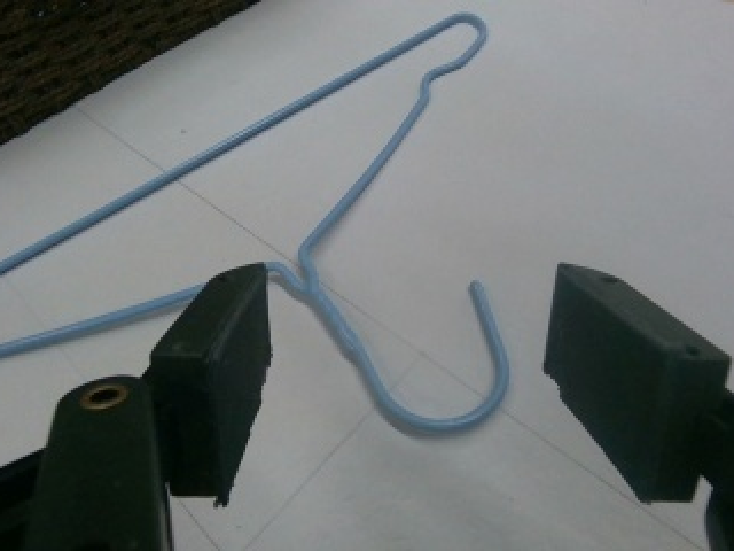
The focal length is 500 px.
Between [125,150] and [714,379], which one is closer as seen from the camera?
[714,379]

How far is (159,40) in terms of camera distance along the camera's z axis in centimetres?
33.9

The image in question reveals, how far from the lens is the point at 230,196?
249 millimetres

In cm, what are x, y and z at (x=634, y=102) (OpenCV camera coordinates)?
(13.7, -8.9, 25.5)

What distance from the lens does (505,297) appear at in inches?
7.64

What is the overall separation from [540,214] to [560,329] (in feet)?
0.440

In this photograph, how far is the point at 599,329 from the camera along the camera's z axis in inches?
3.23

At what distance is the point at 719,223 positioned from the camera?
0.202 metres

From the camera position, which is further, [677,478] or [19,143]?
[19,143]

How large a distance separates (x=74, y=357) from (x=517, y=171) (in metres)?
0.210

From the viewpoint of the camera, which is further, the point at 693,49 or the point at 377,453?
the point at 693,49

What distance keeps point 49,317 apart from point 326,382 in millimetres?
131

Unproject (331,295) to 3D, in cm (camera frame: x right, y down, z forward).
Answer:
(-1.5, 0.8, 20.6)

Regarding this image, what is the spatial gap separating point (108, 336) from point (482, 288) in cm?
15.5

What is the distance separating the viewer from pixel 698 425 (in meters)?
0.068

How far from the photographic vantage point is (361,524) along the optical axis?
0.499ft

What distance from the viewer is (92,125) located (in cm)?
30.4
